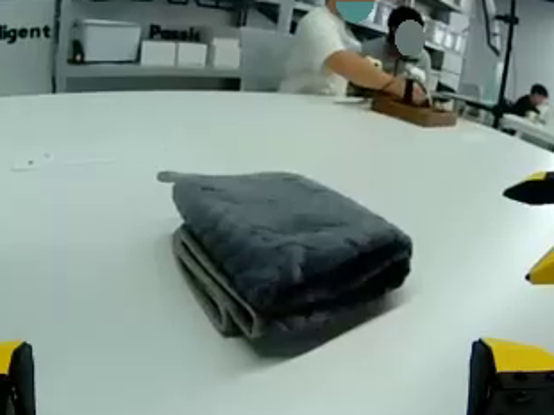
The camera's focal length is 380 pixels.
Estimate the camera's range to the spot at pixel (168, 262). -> approx. 13.3 inches
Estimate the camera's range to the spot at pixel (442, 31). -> approx. 149.2 inches
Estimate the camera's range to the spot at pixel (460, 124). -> approx. 63.0 inches
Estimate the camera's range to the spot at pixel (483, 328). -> approx. 12.2 inches
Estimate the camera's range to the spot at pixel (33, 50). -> approx. 81.6 inches
